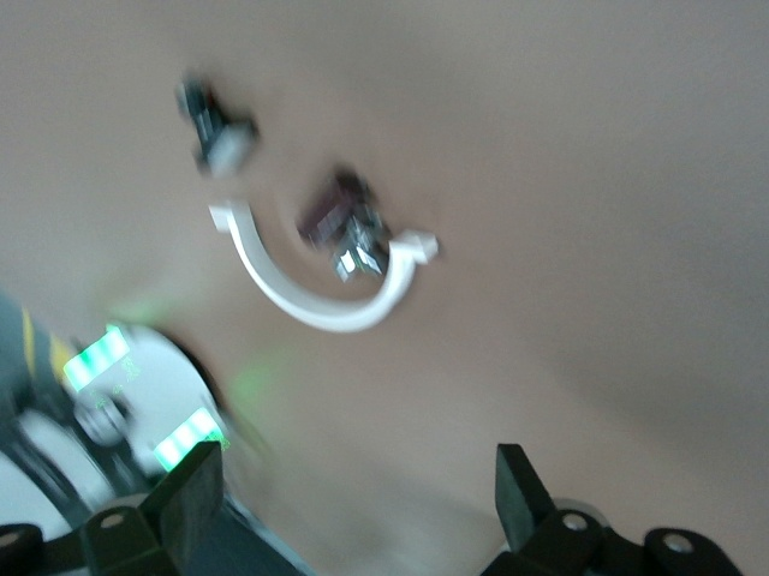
- If a second camera were placed far out along the first camera's view direction, facing back at it, which object would it see as closer, the metal screw at [677, 543] or the white C-shaped clamp at [412, 249]?
1) the metal screw
2) the white C-shaped clamp
- 2
- Towing the white C-shaped clamp at [412, 249] and the metal screw at [677, 543] away from the lens together, is the white C-shaped clamp at [412, 249] the trailing one?
1) no
2) yes
- 1
- Cropping away the upper part of the picture bit by bit, which of the metal screw at [677, 543] or the white C-shaped clamp at [412, 249] is the last to remain?
1) the metal screw
2) the white C-shaped clamp
- 1
- For the metal screw at [677, 543] to have a smaller x coordinate than the white C-shaped clamp at [412, 249], which way must the x-axis increase across the image: right or left?
1) right
2) left
- 2
- Viewing this photo on a small screen that starts at the top and scrolls down, which of the metal screw at [677, 543] or the white C-shaped clamp at [412, 249] comes into view first?
1) the white C-shaped clamp
2) the metal screw
- 1
- After a horizontal flip of the image, would the metal screw at [677, 543] sit on the left side of the white C-shaped clamp at [412, 249]?
1) no
2) yes
- 2
